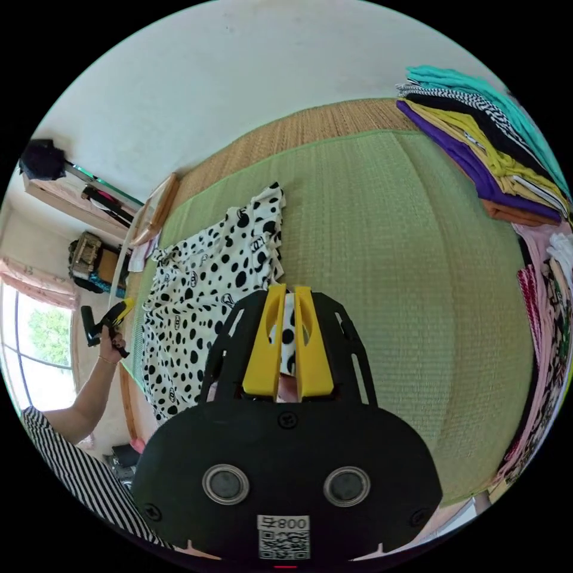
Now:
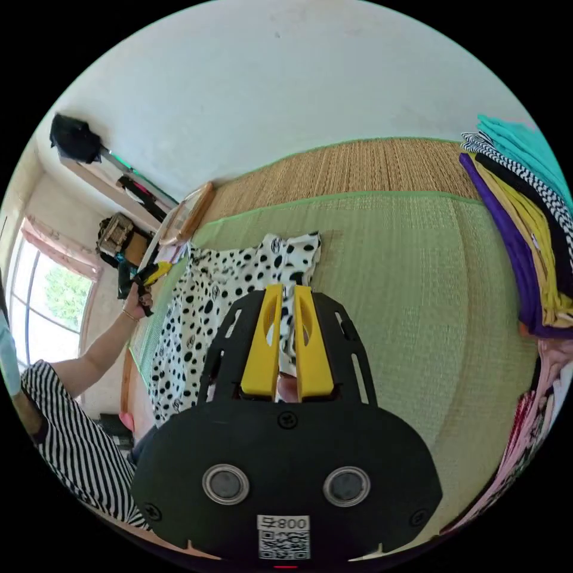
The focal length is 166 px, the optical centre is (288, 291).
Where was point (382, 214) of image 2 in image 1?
[336, 154]
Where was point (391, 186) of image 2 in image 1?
[340, 133]
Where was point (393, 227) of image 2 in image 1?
[347, 161]
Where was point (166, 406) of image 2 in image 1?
[161, 401]
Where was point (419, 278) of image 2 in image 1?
[379, 190]
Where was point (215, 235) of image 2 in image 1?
[185, 217]
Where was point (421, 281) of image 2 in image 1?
[381, 192]
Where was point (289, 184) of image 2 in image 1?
[250, 153]
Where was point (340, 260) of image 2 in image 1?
[305, 194]
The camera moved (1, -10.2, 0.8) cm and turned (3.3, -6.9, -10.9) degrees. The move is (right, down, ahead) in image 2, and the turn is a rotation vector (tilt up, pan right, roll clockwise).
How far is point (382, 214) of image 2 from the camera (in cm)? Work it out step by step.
Match in image 1: (336, 154)
Lens distortion: too large to triangulate
Depth by eye ≈ 26.1 cm
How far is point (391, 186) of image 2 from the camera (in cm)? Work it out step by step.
Match in image 1: (340, 133)
Lens distortion: too large to triangulate
Depth by eye ≈ 26.7 cm
